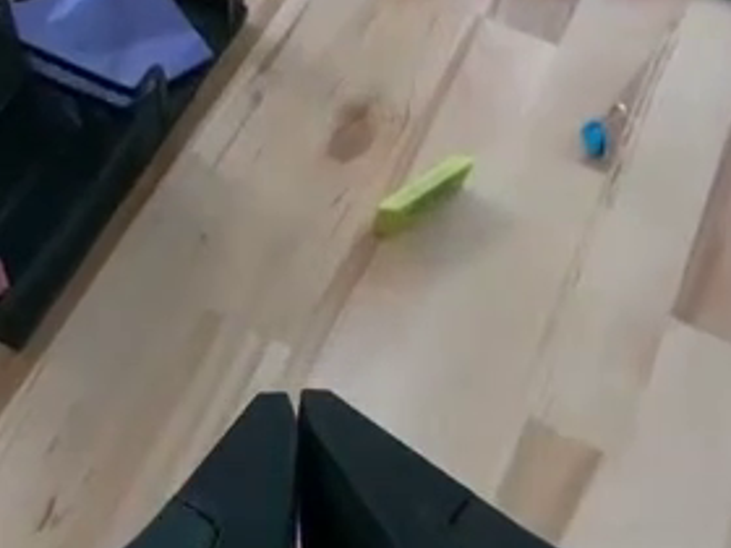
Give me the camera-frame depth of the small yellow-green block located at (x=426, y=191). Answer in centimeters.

The depth is 36.9 centimeters.

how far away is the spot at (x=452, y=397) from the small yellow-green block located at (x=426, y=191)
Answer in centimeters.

Somewhere around 8.8 centimeters.

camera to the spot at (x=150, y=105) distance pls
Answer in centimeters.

Its depth is about 34.8 centimeters.

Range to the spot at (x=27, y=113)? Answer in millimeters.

It's 359 millimeters away.

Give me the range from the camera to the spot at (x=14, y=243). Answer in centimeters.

The spot at (x=14, y=243) sits about 34.3 centimeters away.

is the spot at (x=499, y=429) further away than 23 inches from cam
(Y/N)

N

